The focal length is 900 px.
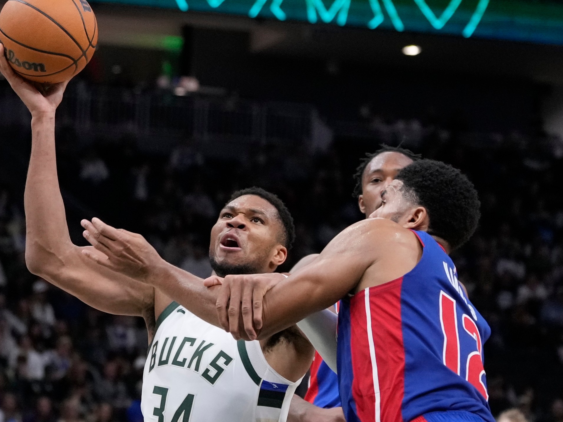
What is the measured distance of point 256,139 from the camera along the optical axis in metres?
16.8

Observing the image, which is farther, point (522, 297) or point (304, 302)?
point (522, 297)

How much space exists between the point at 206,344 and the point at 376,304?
1.05m

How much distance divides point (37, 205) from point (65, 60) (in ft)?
2.02

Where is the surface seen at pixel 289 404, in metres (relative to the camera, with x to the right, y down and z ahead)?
(0.03, 0.79, 3.69)

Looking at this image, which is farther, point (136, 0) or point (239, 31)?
point (239, 31)

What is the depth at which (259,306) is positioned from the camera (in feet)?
8.98

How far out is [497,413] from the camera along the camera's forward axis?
39.8 ft

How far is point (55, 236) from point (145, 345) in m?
8.71

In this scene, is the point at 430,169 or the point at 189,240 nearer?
the point at 430,169

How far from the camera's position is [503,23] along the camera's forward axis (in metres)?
13.2

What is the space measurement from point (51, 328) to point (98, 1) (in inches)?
171

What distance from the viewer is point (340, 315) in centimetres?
292

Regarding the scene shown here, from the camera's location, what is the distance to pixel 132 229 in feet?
46.1

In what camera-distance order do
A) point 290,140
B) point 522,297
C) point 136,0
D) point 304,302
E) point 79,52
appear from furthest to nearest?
1. point 290,140
2. point 522,297
3. point 136,0
4. point 79,52
5. point 304,302

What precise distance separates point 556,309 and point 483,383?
486 inches

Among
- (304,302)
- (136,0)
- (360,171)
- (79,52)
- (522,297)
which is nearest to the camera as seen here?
(304,302)

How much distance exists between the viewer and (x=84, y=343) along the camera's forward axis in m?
11.4

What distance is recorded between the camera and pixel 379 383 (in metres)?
2.70

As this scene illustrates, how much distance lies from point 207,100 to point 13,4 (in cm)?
1326

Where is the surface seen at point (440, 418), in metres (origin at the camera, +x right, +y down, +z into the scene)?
(0.46, 0.60, 2.62)

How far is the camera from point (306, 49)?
18129mm

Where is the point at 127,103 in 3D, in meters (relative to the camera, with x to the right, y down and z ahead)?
(-2.79, -1.96, 16.29)
